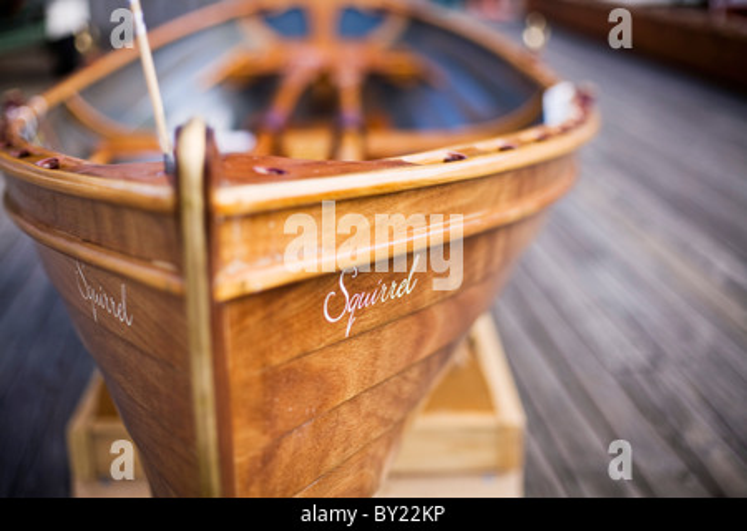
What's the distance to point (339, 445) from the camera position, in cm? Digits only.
96.8
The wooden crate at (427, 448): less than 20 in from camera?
No
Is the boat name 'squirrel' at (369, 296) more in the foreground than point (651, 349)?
Yes
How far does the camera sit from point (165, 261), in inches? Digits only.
30.6
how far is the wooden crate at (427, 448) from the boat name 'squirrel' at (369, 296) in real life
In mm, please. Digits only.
388
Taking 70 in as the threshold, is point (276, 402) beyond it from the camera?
No
